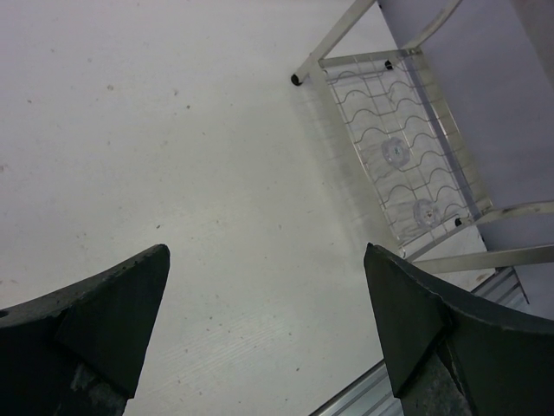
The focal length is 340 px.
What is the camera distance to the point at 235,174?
520 mm

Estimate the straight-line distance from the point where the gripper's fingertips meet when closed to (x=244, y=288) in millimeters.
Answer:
351

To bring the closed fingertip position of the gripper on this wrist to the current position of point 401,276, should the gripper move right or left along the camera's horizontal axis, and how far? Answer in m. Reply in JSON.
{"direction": "right", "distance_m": 0.045}

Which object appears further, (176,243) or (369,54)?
(369,54)

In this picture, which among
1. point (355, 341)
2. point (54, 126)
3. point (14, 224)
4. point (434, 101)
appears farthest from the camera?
point (434, 101)

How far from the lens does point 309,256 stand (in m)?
0.55

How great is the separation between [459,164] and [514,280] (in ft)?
1.01

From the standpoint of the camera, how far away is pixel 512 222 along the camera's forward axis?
28.92 inches

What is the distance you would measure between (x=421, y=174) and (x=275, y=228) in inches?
12.33

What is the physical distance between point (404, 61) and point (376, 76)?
0.12 meters

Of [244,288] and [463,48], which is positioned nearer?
[244,288]

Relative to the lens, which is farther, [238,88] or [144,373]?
[238,88]

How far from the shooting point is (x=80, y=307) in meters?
0.08

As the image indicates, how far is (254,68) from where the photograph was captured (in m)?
0.58

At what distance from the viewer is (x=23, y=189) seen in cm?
39.4

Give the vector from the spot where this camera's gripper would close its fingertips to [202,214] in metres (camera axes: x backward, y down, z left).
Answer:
(-0.335, -0.019, 0.105)

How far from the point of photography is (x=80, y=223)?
1.352ft

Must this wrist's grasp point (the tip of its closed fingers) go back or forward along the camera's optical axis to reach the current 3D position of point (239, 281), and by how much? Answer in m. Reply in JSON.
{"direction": "forward", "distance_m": 0.336}

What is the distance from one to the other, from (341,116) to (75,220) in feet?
1.33

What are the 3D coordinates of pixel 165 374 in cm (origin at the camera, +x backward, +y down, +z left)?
(-41.4, 20.3, 14.4)

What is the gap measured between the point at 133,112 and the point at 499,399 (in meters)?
0.51

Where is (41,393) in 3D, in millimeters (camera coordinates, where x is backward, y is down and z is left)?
(-70, 38, 50)

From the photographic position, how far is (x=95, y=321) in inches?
3.53

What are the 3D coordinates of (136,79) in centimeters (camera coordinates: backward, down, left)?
(-48.4, -19.0, 21.1)

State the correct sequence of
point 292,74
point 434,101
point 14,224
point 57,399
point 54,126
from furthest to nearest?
point 434,101
point 292,74
point 54,126
point 14,224
point 57,399

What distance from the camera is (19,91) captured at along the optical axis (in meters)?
0.41

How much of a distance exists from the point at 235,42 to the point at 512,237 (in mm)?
709
